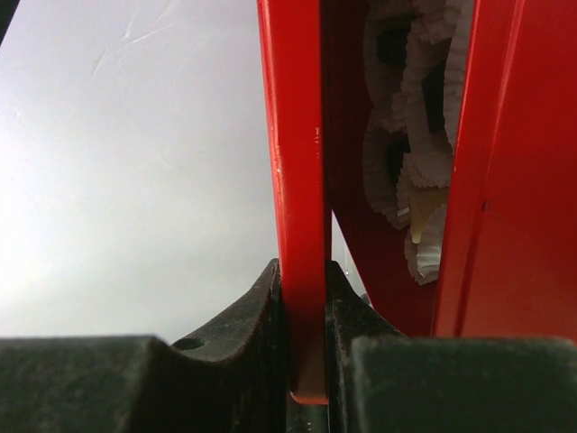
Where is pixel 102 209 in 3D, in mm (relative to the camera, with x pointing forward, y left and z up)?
(492, 223, 8)

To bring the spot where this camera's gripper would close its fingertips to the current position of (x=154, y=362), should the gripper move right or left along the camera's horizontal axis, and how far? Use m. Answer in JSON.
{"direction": "left", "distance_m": 0.020}

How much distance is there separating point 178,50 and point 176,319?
379 mm

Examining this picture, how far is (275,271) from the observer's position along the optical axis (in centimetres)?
12.6

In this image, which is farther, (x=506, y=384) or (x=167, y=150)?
(x=167, y=150)

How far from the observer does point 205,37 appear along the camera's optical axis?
40.0 cm

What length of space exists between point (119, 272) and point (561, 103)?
1.819 feet

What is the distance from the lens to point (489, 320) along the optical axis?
0.351 feet

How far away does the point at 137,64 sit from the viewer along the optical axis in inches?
16.11

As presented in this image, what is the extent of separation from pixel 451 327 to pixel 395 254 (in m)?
0.11

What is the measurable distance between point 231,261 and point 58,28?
1.057 ft

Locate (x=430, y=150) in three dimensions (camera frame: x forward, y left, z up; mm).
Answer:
(191, -71, 33)

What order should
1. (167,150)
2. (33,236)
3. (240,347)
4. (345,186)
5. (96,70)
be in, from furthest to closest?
1. (33,236)
2. (167,150)
3. (96,70)
4. (345,186)
5. (240,347)

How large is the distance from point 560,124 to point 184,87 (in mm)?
402

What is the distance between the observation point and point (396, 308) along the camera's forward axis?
183 mm

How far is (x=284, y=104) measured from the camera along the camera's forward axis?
3.13 inches

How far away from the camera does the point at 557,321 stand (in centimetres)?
10.9

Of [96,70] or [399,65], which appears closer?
[399,65]

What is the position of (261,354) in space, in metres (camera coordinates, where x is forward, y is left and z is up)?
(0.074, 0.005, -0.026)

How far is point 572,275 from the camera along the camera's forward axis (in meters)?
0.10

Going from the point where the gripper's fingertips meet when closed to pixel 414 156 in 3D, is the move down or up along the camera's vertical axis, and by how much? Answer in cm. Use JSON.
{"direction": "up", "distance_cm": 5.1}

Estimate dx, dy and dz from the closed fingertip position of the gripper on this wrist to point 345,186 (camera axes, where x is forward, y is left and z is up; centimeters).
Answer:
(12.2, -3.2, 4.1)

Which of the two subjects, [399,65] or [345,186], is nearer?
[399,65]

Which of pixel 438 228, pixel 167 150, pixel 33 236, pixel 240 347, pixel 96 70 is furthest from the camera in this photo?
pixel 33 236

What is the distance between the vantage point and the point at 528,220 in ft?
0.29

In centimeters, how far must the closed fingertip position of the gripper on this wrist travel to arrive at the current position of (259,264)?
41.8

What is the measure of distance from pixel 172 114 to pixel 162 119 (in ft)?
0.04
